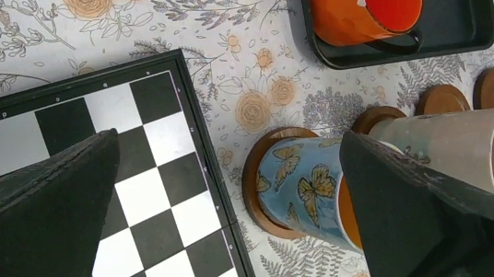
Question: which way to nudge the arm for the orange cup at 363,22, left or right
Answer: Right.

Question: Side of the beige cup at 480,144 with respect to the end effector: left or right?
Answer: Right.

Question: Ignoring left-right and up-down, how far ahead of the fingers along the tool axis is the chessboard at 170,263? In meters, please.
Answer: 0.017 metres.

